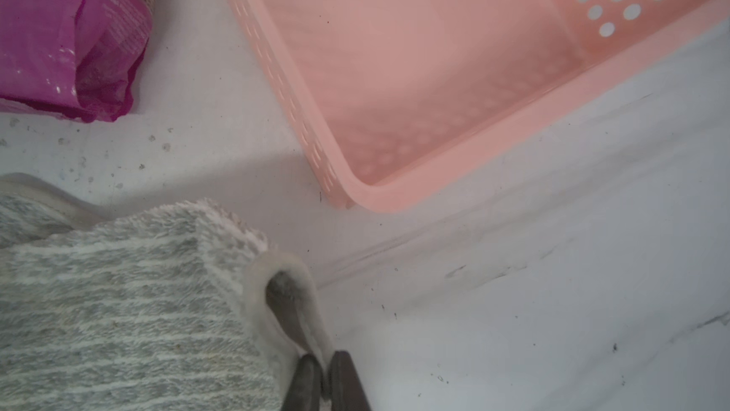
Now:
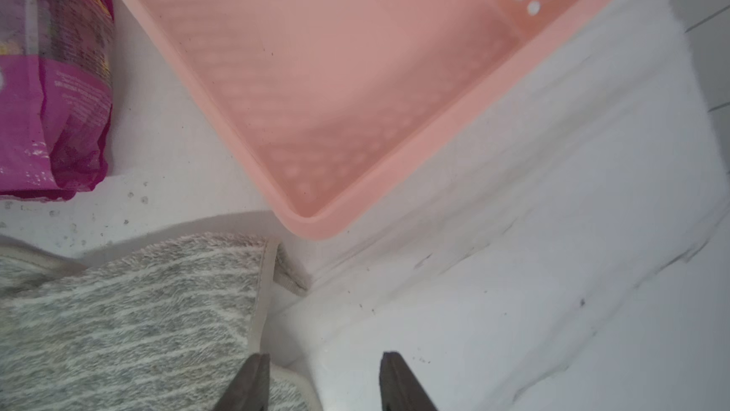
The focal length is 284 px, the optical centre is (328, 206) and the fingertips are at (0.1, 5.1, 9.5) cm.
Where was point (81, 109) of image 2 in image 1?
[119, 28]
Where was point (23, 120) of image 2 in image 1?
[55, 20]
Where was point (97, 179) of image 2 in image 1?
[120, 112]
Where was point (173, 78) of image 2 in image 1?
[219, 24]
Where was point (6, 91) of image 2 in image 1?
out of view
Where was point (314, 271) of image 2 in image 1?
[339, 259]
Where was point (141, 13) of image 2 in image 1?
out of view
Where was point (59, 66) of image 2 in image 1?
out of view
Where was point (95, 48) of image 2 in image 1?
out of view
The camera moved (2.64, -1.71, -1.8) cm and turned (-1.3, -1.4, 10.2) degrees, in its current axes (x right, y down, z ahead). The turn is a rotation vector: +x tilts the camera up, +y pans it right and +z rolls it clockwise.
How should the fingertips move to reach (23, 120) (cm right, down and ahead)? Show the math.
In image 1: (55, 20)
Lens distortion: small, but non-square pixels can throw off triangulation
Depth: about 15.3 cm
Right of the camera: about -16.5 cm
Down from the camera: about -4.3 cm
From the fingertips = (right, down, depth) - fingertips = (-16.5, -4.3, 15.3) - (0.1, 5.1, 9.5) = (-16.6, -9.4, 5.8) cm
Would closing now pinch that exact spot? no
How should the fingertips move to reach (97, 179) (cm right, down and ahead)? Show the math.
In image 1: (120, 112)
Lens distortion: small, but non-square pixels can throw off triangulation
Depth: about 18.9 cm
Right of the camera = (x - centre x) * depth / focal length = (97 - 328) * 18.9 / 284 = -15.4 cm
Down from the camera = (y - centre y) * depth / focal length = (179 - 206) * 18.9 / 284 = -1.8 cm
From the fingertips = (right, down, depth) - fingertips = (-15.4, -1.8, 18.9) - (0.1, 5.1, 9.5) = (-15.5, -6.9, 9.4) cm
Would closing now pinch that exact spot? no
